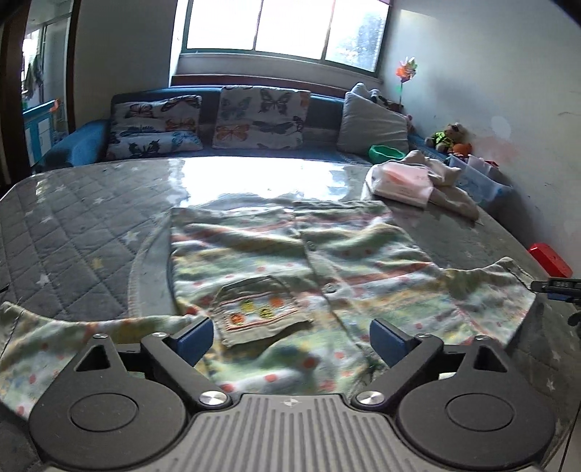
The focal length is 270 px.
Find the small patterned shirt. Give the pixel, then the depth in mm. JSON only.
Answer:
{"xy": [290, 261], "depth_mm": 317}

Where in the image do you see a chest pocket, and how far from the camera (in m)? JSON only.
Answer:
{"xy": [261, 308], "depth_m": 0.255}

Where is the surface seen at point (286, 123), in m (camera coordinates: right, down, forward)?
(-0.041, -0.904, 1.706)

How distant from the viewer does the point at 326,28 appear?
2079 mm

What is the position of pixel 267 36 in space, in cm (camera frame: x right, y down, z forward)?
(-25.2, -218.5, 203.1)

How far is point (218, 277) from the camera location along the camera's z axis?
0.911 feet

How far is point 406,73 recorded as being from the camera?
182.2cm

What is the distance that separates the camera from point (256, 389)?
0.178 metres

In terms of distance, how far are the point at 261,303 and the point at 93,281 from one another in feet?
0.629

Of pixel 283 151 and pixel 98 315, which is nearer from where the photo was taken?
pixel 98 315

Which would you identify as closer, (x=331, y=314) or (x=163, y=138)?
(x=331, y=314)

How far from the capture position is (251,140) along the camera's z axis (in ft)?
5.448

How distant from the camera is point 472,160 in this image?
1400 millimetres

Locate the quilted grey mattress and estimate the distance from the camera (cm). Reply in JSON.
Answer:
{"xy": [72, 232], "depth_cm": 29.0}

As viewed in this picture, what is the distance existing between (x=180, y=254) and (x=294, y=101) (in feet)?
5.726

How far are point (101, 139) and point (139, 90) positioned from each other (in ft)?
1.678

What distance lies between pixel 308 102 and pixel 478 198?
132.6 centimetres

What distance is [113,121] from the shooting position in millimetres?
1337

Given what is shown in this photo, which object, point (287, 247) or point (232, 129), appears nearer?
point (287, 247)

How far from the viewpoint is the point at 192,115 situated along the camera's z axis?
1.521 metres
